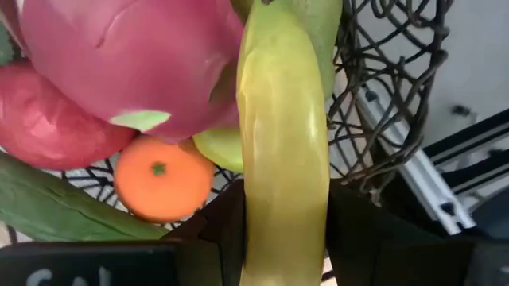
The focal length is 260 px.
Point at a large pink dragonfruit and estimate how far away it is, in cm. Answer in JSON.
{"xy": [136, 59], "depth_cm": 10.3}
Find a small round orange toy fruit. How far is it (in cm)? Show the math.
Location: (161, 178)
Edges: (113, 176), (211, 184)
Size in the image = sqrt((211 - 113)^2 + (184 - 176)^2) = 98 px
True size: about 7.0 cm
Depth = focal length * true size / size in the image = 260 * 7.0 / 98 = 18.6 cm
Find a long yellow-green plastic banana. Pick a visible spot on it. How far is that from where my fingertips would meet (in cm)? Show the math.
Where the fingertips would meet: pixel (280, 190), depth: about 11.0 cm
Long yellow-green plastic banana: pixel (284, 151), depth: about 8.3 cm
Forward = object depth - fingertip depth = 8.3 - 11.0 = -2.7 cm
Right of the fingertips: about -0.1 cm
Down from the fingertips: about -1.7 cm
Distance = sqrt(forward^2 + right^2 + down^2) = sqrt((-2.7)^2 + (-0.1)^2 + (-1.7)^2) = 3.2 cm
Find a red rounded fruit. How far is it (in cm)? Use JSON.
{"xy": [55, 126], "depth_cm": 15.1}
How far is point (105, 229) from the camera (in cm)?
17.1
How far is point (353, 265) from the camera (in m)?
0.072
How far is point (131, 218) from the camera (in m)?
0.184
